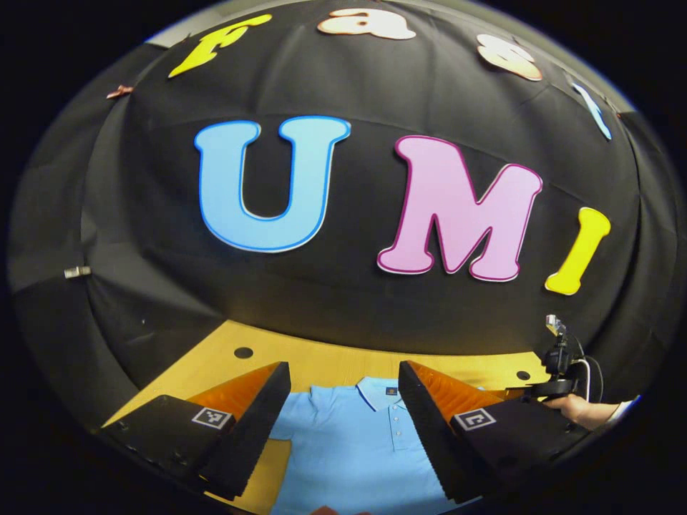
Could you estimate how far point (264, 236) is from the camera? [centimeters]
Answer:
Estimated at 44.3 cm.
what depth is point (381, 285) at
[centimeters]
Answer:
The depth is 48.2 cm.
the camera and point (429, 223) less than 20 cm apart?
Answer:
No.
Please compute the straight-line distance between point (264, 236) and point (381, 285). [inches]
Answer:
About 10.5 in apart.
